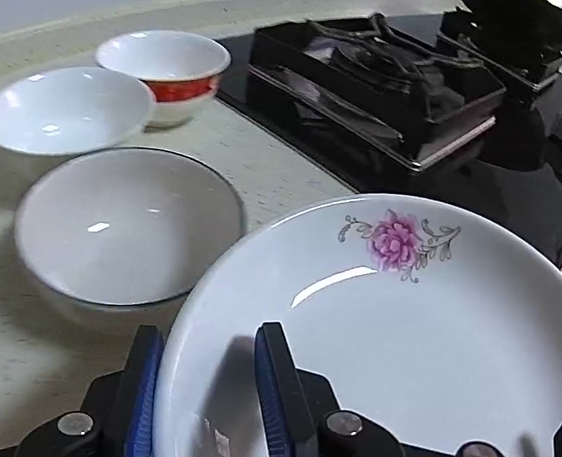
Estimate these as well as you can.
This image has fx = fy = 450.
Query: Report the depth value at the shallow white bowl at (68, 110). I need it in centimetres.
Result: around 29.5cm
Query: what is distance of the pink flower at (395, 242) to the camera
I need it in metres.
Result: around 0.162m
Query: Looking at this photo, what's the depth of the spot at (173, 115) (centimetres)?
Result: around 33.9cm
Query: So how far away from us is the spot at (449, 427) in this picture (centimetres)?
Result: around 13.2cm
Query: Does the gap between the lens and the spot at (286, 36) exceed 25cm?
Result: yes
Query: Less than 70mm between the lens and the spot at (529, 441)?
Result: no
